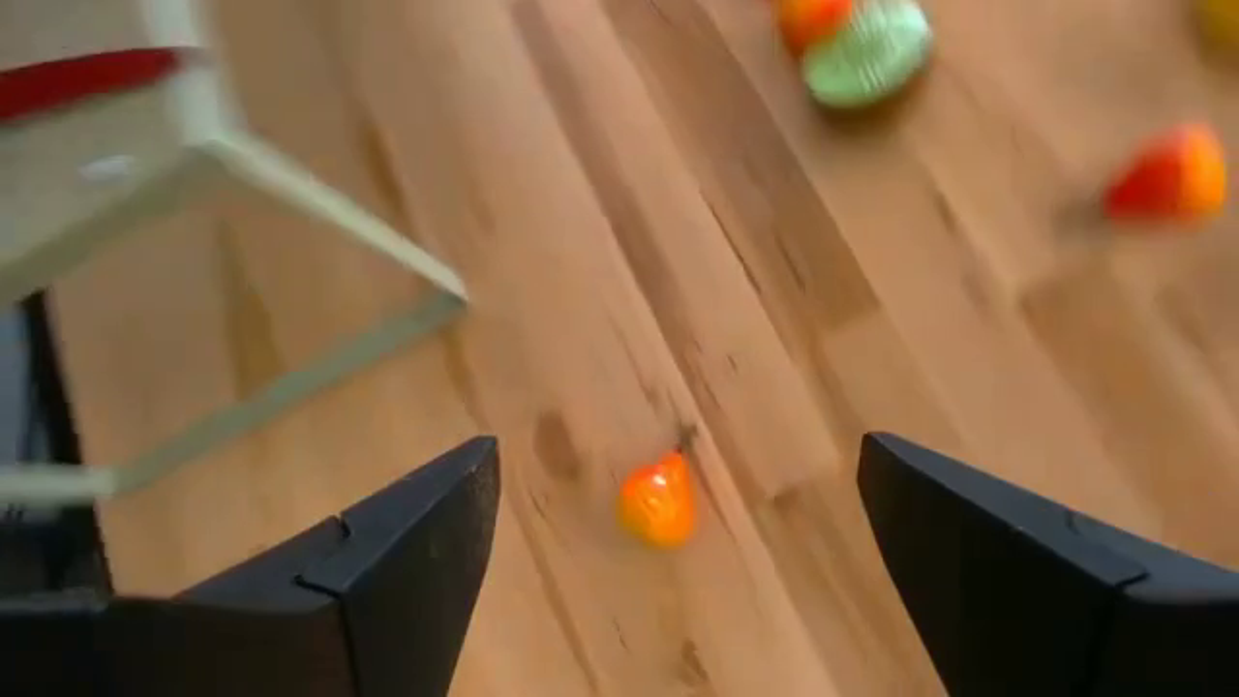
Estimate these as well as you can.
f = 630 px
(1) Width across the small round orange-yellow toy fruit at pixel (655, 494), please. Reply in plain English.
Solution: For the small round orange-yellow toy fruit at pixel (655, 494), the width is 3 cm.
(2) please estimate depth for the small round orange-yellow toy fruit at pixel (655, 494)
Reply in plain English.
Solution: The range from the camera to the small round orange-yellow toy fruit at pixel (655, 494) is 24 cm.
